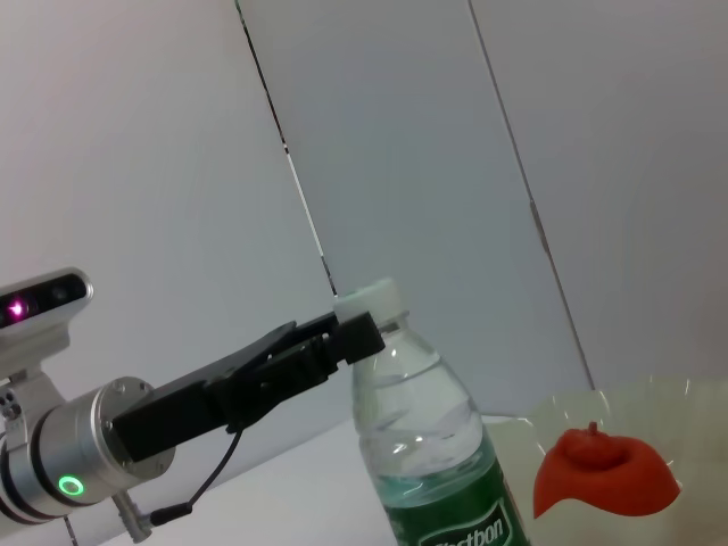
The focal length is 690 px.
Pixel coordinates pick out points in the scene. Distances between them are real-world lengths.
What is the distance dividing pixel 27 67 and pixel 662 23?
67.4 centimetres

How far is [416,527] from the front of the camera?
31.6 cm

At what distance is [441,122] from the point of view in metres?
0.690

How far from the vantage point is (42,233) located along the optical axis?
78.4 centimetres

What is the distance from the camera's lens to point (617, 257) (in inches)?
22.44

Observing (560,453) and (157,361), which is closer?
(560,453)

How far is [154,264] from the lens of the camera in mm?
843

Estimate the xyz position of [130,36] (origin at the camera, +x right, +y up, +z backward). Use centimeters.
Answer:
(-30.0, 29.5, -86.4)

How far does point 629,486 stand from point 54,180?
68.7 centimetres

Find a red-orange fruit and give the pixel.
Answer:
(597, 471)

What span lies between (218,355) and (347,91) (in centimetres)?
36.2

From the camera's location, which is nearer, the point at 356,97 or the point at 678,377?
the point at 678,377

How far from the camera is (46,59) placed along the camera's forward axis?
2.645 ft

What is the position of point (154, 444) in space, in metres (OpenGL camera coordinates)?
(-0.103, -0.080, -0.329)

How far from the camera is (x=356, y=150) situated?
2.707 ft

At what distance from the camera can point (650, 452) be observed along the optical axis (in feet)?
1.393

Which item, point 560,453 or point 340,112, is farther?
point 340,112

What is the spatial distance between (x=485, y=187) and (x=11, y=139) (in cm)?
52.7
